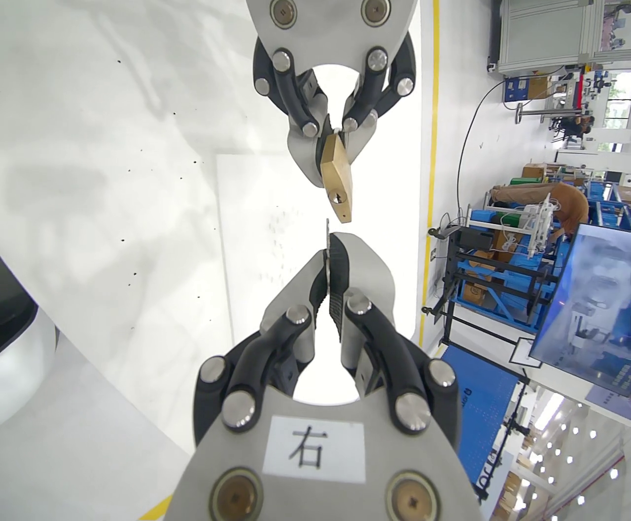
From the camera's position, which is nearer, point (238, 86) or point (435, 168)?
point (238, 86)

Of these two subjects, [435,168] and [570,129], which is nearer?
[435,168]

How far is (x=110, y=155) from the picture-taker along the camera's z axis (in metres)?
0.186

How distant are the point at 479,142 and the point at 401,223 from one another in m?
2.915

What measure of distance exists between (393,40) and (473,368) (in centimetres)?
397.5

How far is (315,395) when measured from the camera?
47.0 cm

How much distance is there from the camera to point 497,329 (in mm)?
2804

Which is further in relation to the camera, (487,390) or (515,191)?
(515,191)

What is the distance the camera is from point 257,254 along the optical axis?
30.0cm

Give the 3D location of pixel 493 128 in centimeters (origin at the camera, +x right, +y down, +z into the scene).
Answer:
(215.5, -147.1, 285.7)

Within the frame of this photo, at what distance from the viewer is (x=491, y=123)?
8.987 ft

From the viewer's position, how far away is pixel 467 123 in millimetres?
2286

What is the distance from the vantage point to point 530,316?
2.172 metres

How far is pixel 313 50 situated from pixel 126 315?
282 millimetres

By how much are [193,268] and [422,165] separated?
79.81 inches

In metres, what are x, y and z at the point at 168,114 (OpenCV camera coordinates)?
(-0.140, -0.121, 0.205)

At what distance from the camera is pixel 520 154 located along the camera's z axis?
4156 millimetres

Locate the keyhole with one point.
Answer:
(337, 199)
